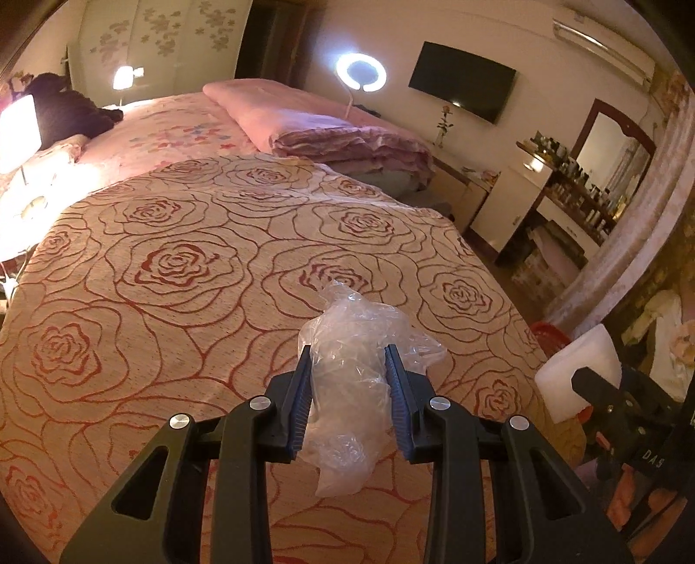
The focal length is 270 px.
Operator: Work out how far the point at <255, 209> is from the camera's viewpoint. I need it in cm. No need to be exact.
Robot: It's roughly 29cm from the lens.
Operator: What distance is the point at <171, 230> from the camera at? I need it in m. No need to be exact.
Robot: The camera is 0.23m from the point at <171, 230>.
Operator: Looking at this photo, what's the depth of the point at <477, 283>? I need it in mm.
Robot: Maybe 324mm.
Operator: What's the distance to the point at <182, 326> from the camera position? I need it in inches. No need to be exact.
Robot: About 7in.
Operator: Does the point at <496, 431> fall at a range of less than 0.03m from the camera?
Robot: No
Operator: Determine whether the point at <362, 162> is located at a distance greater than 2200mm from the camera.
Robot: No
